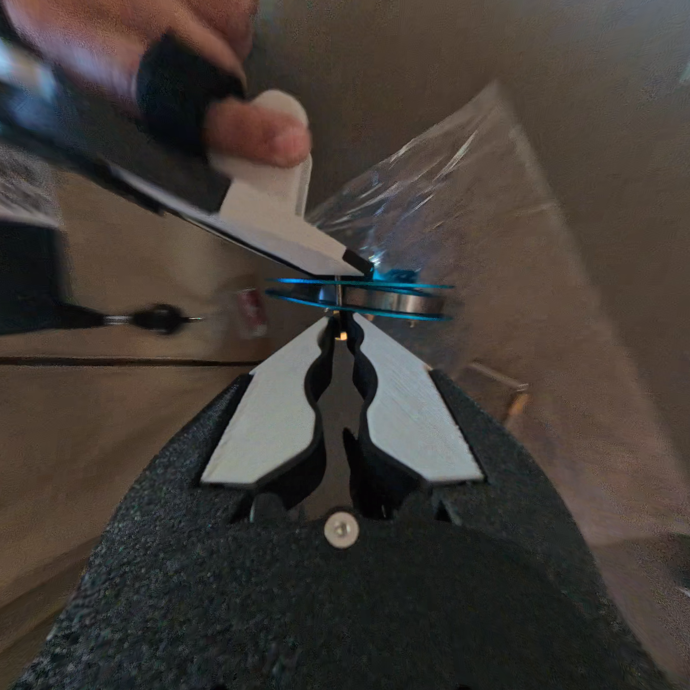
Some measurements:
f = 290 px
the spot at 671,339 distance from lens - 17.0 centimeters
the spot at 152,66–the spot at 560,464 distance - 28.2 centimeters
viewer distance to the spot at 648,240 - 17.4 centimeters
depth reading for the spot at 210,42 - 10.8 centimeters
nearer the camera, the spot at 152,66 or the spot at 498,464 - The spot at 498,464
the spot at 560,464 z-depth - 19.4 centimeters
viewer distance to the spot at 234,14 - 11.2 centimeters
